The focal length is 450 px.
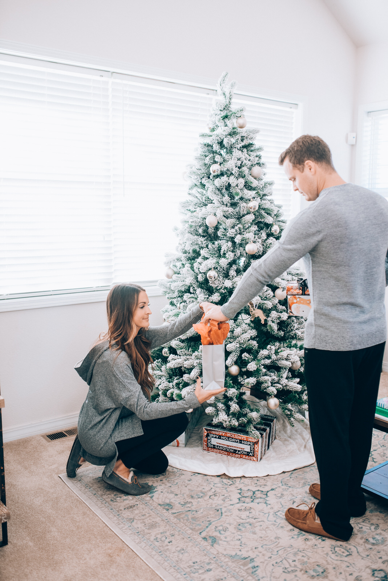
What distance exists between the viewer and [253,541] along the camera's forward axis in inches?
71.2

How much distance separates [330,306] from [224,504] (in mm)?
1086

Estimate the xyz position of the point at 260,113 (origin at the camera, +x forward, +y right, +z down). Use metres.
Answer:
(3.77, 0.55, -1.47)

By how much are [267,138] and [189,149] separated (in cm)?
85

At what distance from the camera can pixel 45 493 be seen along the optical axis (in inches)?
85.5

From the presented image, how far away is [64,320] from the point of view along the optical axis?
115 inches

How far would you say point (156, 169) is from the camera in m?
3.23

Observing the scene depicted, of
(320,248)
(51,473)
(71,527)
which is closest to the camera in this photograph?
(320,248)

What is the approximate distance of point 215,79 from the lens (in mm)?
3346

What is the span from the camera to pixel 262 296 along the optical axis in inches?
99.7

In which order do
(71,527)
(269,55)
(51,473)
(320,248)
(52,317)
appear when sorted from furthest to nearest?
(269,55)
(52,317)
(51,473)
(71,527)
(320,248)

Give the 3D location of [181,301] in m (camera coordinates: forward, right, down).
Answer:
(2.67, -0.08, 0.07)

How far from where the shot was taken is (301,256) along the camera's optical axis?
161 centimetres

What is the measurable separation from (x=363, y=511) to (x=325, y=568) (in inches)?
16.3

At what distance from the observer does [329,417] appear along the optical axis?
5.46 ft

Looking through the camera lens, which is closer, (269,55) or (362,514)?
(362,514)

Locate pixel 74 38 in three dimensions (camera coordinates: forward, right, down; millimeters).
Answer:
(2760, -727, -1534)

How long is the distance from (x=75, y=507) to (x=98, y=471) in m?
0.32

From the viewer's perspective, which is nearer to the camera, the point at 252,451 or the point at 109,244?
the point at 252,451

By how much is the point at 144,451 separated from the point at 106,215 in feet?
5.23

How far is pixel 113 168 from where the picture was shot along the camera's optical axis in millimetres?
3055

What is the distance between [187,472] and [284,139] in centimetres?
287

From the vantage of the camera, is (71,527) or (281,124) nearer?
(71,527)
